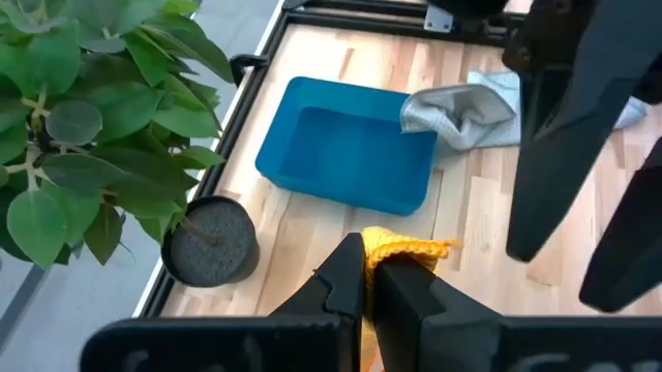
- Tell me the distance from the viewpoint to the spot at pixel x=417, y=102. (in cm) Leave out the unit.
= 48.3
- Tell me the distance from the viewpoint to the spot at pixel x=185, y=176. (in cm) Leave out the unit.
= 19.0
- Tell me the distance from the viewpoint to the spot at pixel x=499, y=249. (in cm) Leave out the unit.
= 47.7
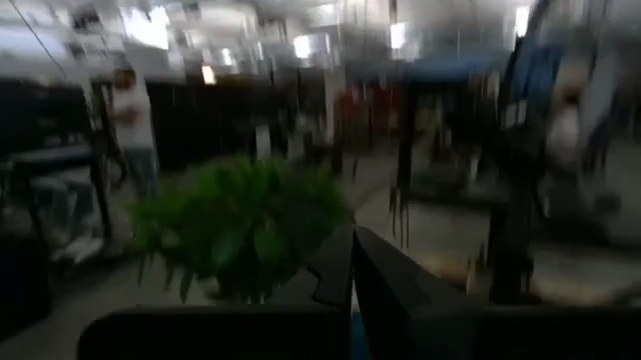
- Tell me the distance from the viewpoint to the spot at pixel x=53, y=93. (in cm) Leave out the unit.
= 197.7
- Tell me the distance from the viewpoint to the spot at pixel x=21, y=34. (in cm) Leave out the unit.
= 257.7
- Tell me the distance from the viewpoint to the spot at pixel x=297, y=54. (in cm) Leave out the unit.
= 342.7
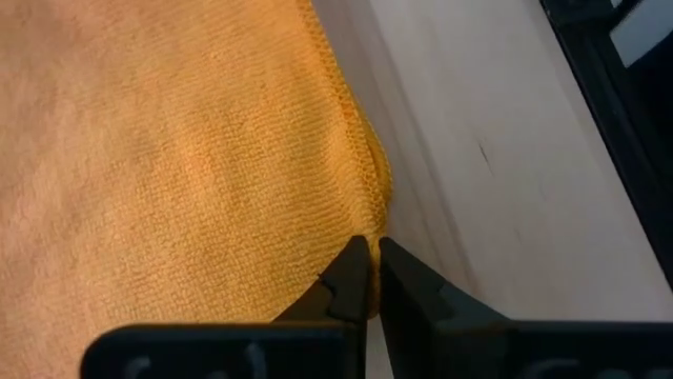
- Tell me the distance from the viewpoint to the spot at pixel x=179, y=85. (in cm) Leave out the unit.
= 12.8
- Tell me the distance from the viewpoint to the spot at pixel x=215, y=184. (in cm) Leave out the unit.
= 11.7
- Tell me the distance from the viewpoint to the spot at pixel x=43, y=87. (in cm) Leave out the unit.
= 13.0
